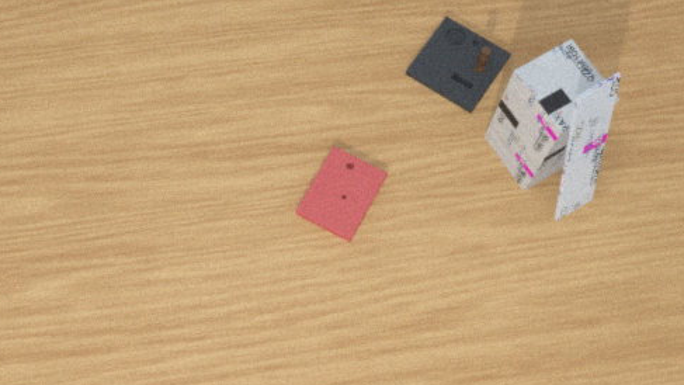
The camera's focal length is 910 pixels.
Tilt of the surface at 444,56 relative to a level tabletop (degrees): 0
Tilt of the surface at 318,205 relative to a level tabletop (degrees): 0
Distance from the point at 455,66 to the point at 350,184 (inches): 7.2
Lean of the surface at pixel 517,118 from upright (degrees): 0
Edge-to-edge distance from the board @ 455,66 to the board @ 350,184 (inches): 4.5
